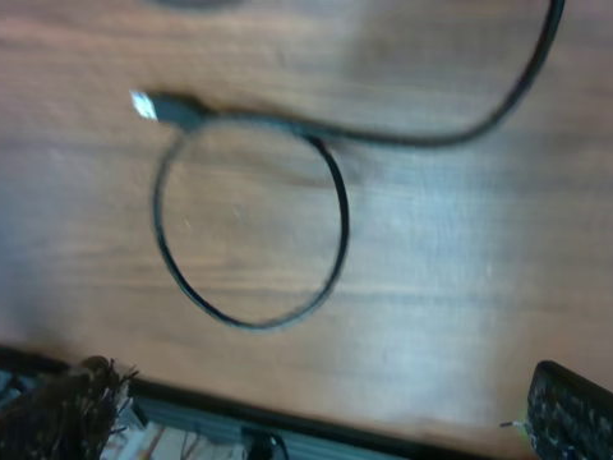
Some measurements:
Say whether the arm needs to shift left or right to align with the silver-tipped plug @ (144, 106). Use a full sentence.
To reach the silver-tipped plug @ (144, 106), the hand has to go left.
how much up/down does the arm need to go, in the gripper frame, to face the silver-tipped plug @ (144, 106) straight on
Use a full sentence.
Viewed through the wrist-mounted camera, the silver-tipped plug @ (144, 106) is displaced vertically from the gripper's boresight by 3.8 cm up.
What's the forward offset of the silver-tipped plug @ (144, 106) from the fingertips along the tool axis? Use a full sentence.
The forward offset of the silver-tipped plug @ (144, 106) from the gripper's fingertips along the approach axis is 16.1 cm.
